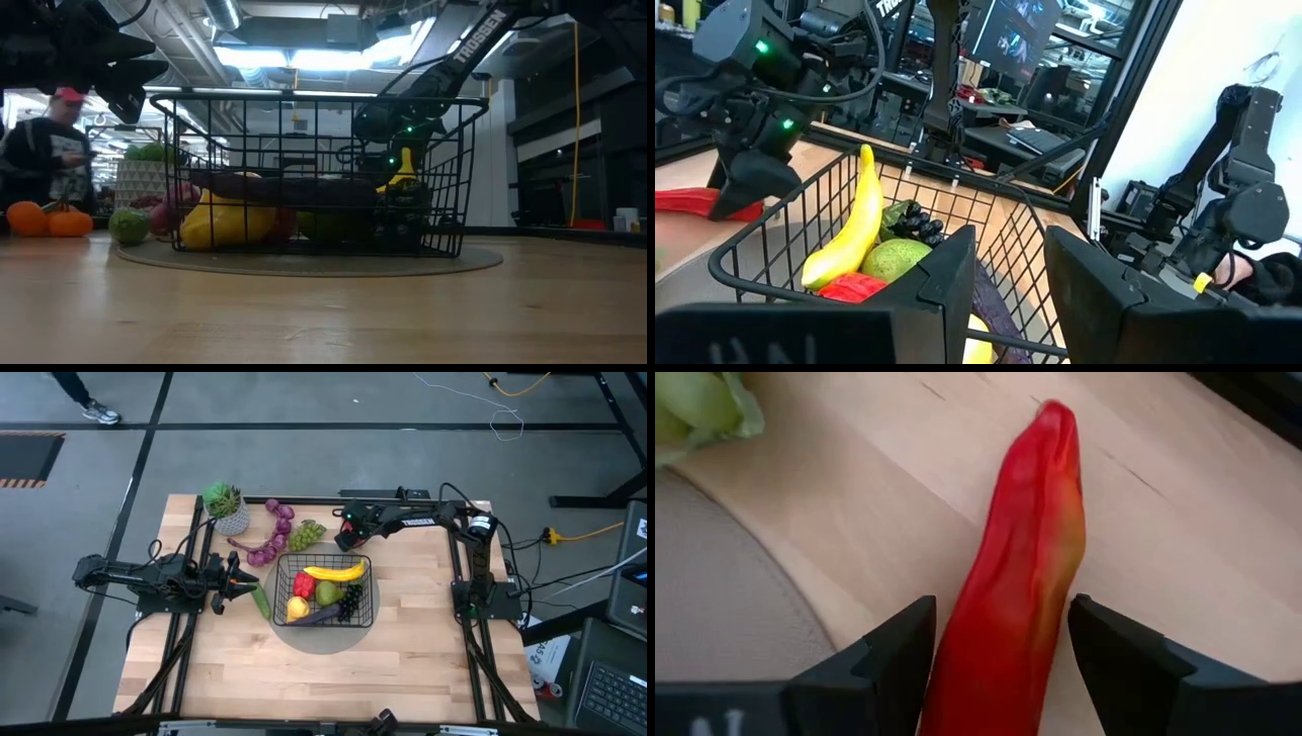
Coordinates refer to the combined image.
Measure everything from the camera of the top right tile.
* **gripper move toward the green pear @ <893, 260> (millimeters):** left: 95; down: 118; forward: 171
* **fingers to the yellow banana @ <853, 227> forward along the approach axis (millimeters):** 178
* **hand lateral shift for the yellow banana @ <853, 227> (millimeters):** left: 132
